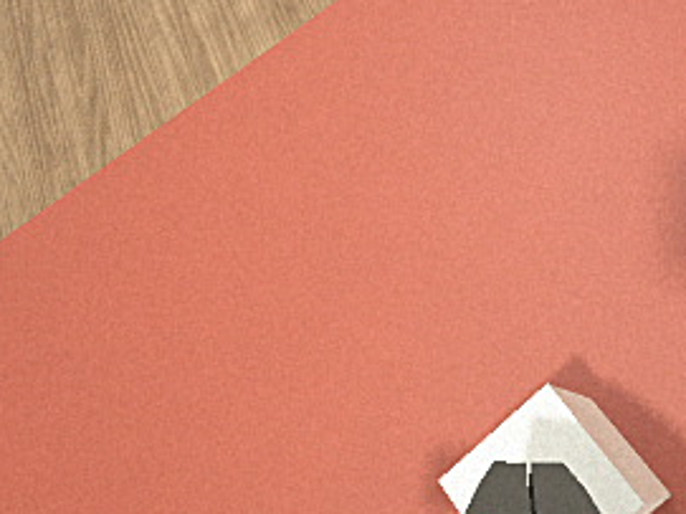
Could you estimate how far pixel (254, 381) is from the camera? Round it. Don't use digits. twenty-seven centimetres
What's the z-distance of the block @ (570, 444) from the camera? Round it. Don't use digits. sixteen centimetres
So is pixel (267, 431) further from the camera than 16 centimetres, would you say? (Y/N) Y
